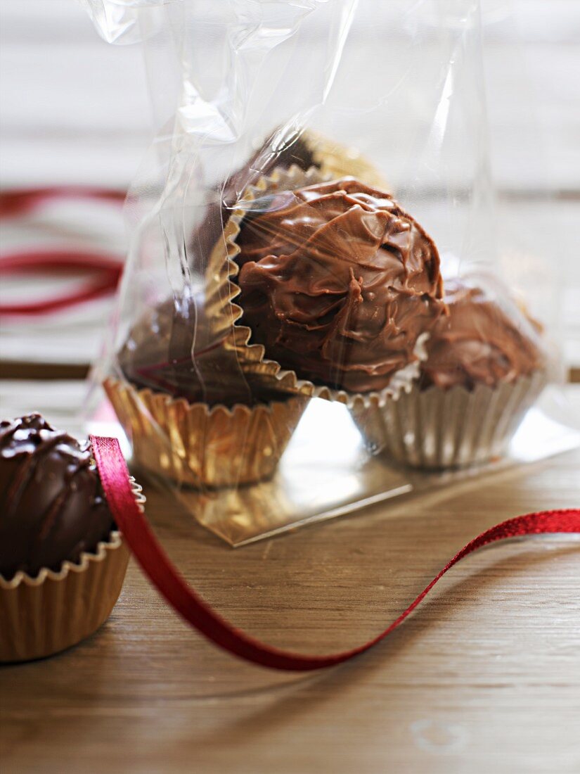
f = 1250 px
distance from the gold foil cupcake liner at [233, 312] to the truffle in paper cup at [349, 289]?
Roughly 20 millimeters.
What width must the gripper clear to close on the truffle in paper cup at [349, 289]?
The truffle in paper cup at [349, 289]: about 38 millimeters.
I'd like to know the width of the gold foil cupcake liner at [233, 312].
Roughly 37 millimeters.
